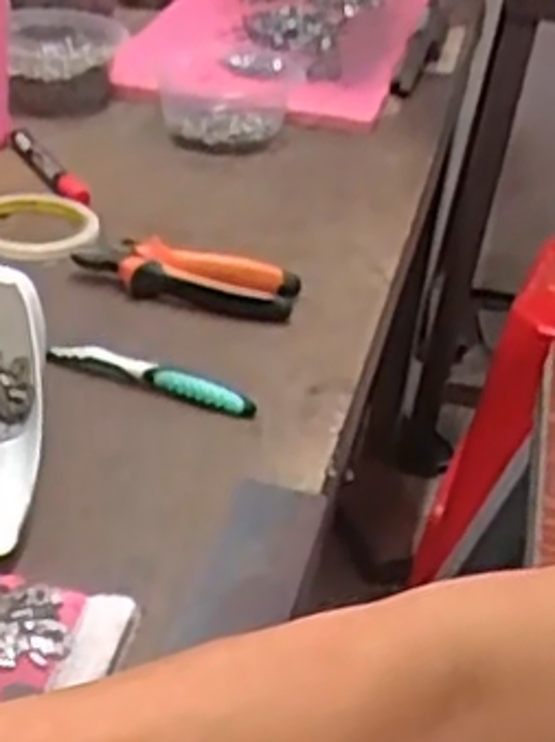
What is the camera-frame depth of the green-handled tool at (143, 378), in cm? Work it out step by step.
Edge pixels: (49, 348), (257, 411)
True span across the view: about 12.9 cm
Apparent span = sqrt((257 - 49)^2 + (411 - 348)^2) = 217 px
Focal length: about 1280 px
Distance from the camera = focal length * true span / apparent span = 1280 * 12.9 / 217 = 76.1 cm
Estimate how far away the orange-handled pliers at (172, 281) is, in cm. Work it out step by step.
Edge pixels: (72, 254), (298, 298)
True span across the view: about 15.6 cm
Apparent span = sqrt((298 - 72)^2 + (298 - 254)^2) = 230 px
Distance from the camera = focal length * true span / apparent span = 1280 * 15.6 / 230 = 86.8 cm
